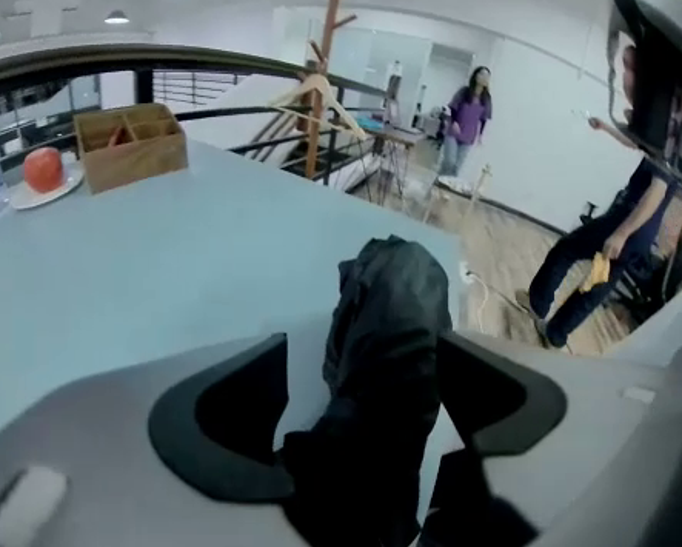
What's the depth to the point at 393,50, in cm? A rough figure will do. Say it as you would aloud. three hundred thirty-nine centimetres
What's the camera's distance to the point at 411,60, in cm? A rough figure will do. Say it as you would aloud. three hundred forty-four centimetres
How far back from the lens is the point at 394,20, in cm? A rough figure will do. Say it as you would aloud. two hundred eighty-nine centimetres
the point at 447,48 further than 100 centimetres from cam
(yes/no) yes
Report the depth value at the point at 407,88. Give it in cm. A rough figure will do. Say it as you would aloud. three hundred eighty-seven centimetres
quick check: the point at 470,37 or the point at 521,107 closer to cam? the point at 521,107
